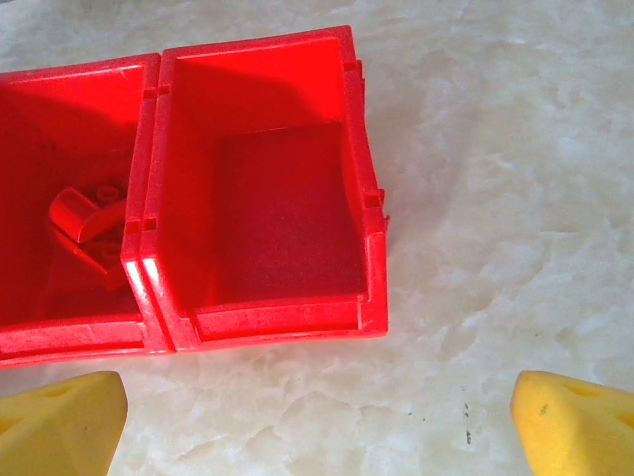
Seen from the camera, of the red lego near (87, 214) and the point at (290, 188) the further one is the point at (290, 188).
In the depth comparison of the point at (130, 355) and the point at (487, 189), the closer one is the point at (130, 355).
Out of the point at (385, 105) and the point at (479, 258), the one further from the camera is the point at (385, 105).
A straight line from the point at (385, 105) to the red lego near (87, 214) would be 0.228 m long.
